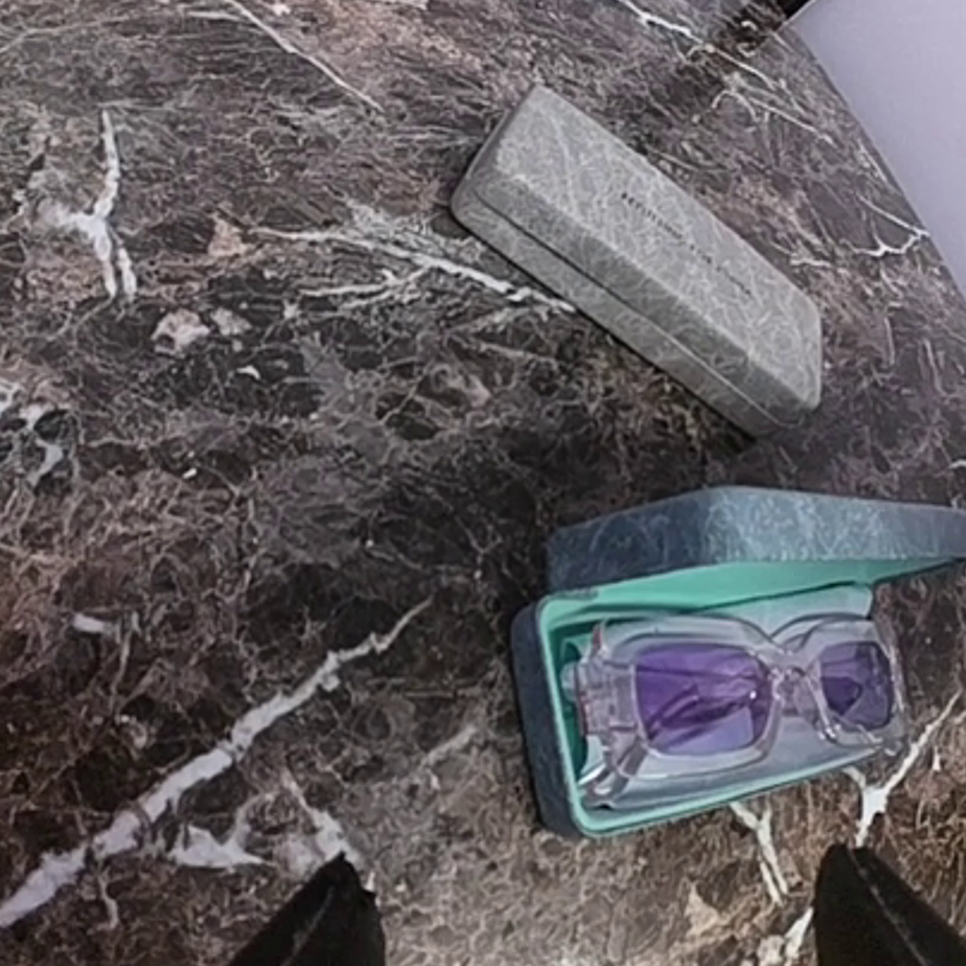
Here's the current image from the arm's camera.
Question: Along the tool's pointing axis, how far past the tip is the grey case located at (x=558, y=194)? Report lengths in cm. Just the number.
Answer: 21.7

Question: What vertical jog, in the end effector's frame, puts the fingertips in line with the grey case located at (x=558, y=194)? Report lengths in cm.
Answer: up: 6.1

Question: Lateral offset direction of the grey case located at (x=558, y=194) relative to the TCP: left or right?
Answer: left

